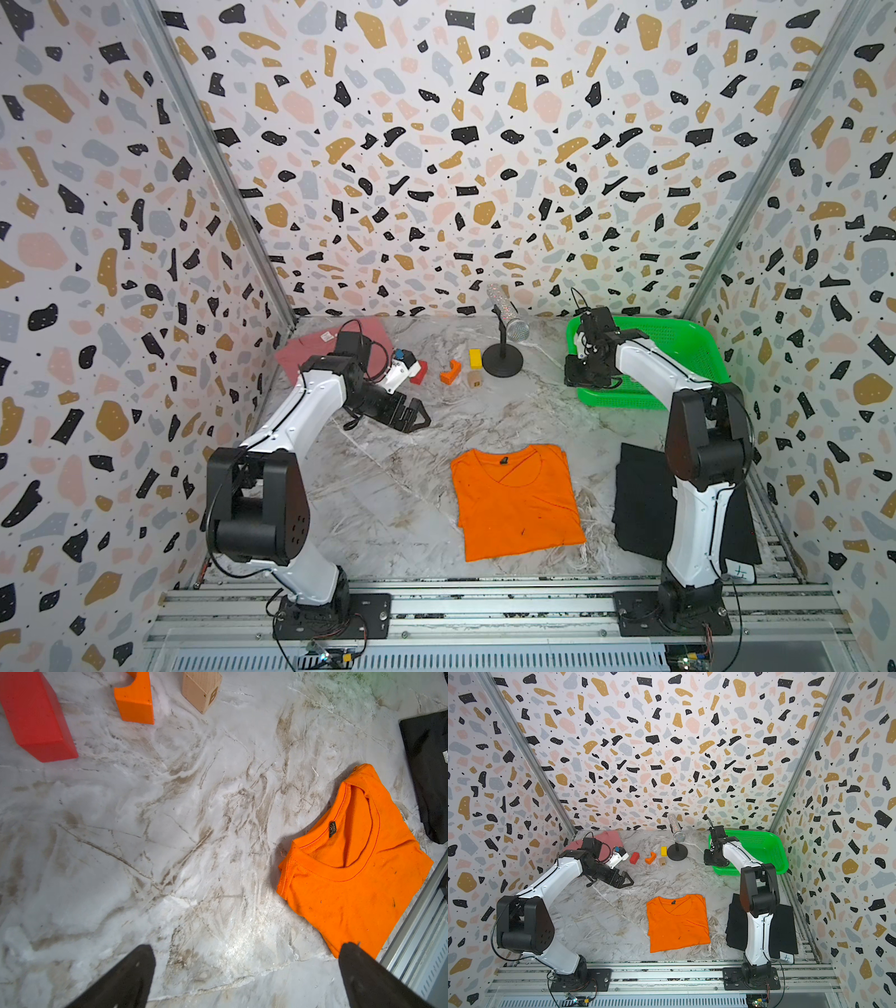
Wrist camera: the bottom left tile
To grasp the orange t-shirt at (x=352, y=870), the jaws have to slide right.
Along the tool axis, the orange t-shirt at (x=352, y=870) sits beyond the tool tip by 0.18 metres.
